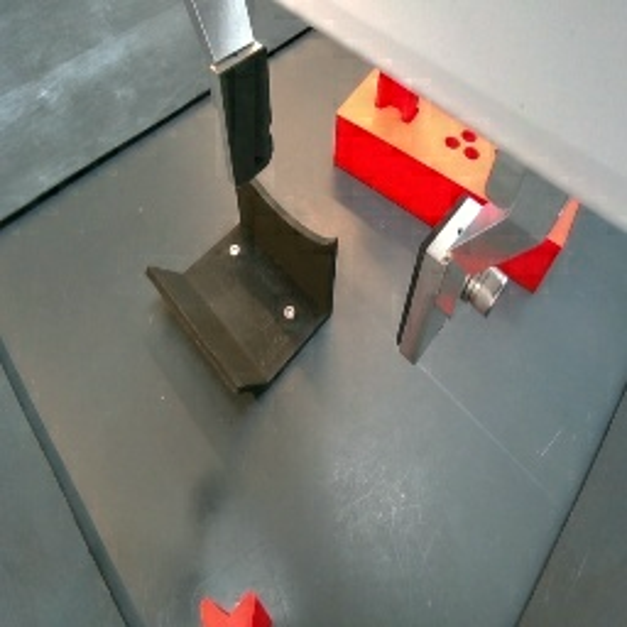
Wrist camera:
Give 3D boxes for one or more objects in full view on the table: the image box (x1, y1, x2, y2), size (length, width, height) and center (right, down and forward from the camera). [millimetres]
black plastic bracket: [147, 181, 338, 392]; [117, 107, 59]; [-61, -18, 322] mm

